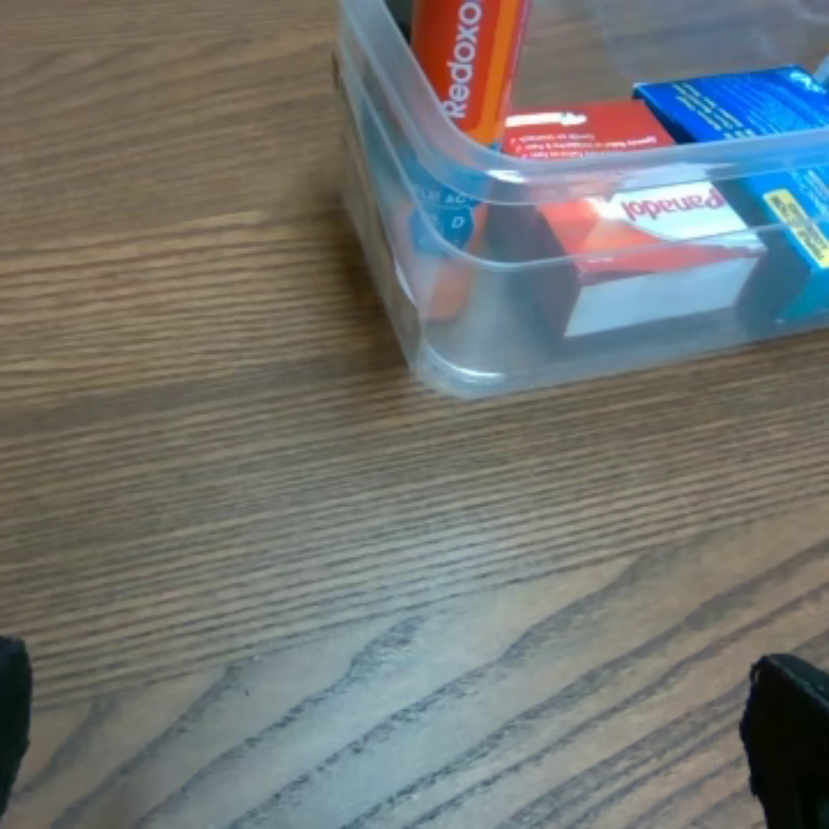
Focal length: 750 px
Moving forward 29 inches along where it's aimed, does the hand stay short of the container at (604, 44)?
no
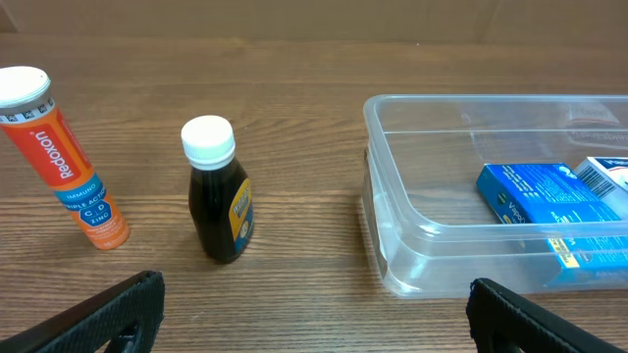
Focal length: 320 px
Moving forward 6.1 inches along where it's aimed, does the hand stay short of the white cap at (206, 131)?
no
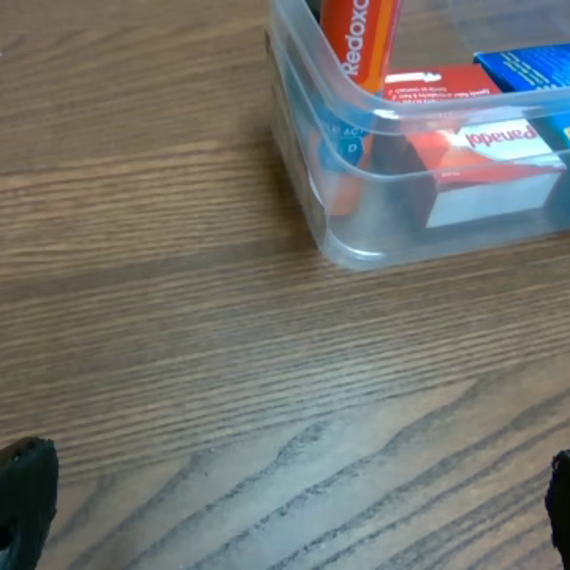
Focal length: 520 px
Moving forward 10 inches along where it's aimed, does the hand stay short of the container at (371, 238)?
no
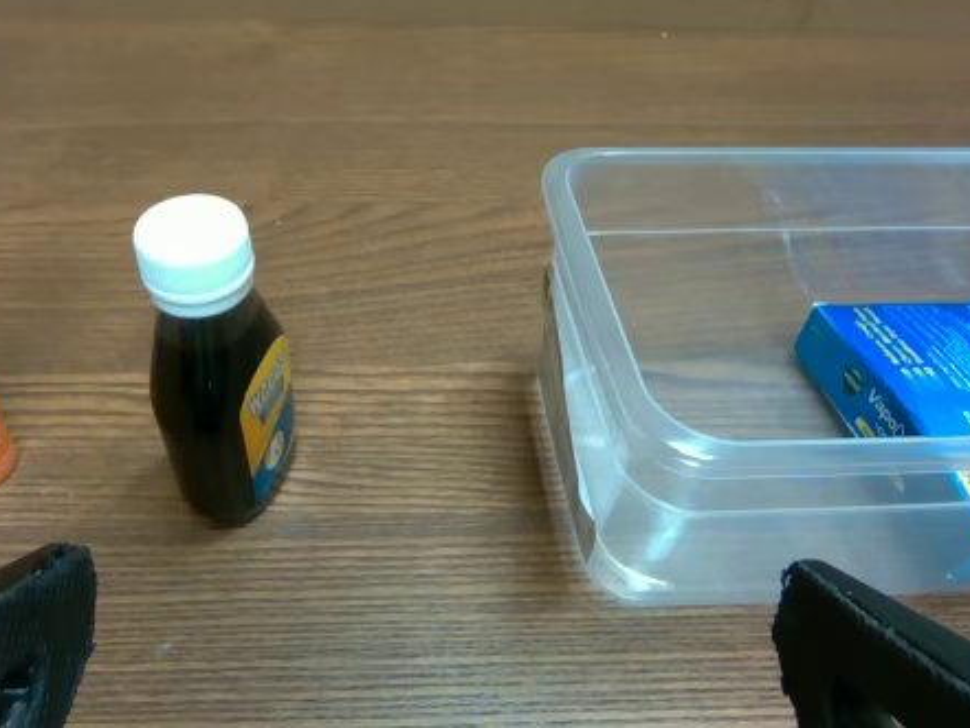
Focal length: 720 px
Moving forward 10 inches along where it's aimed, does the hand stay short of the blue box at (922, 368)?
no
